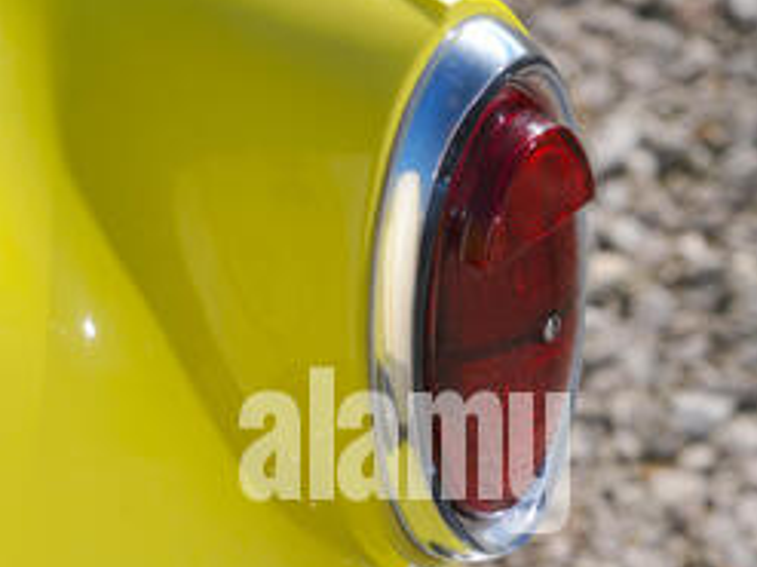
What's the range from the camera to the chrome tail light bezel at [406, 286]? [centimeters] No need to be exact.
70
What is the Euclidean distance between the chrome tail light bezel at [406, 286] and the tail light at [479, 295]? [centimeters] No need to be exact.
3
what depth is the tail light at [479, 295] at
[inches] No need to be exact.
28
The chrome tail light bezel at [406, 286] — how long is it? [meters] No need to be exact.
0.16
